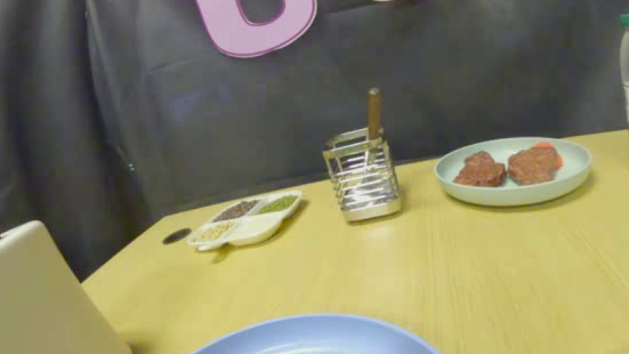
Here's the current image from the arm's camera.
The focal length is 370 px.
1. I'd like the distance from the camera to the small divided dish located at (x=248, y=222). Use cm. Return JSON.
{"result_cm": 55.8}
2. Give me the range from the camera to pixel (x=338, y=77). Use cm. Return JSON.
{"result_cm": 77.0}
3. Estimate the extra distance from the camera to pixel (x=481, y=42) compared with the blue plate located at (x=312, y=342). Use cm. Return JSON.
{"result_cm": 42.5}
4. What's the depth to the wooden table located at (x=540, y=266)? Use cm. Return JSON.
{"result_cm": 25.5}
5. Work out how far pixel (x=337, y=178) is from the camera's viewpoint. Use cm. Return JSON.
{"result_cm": 47.0}
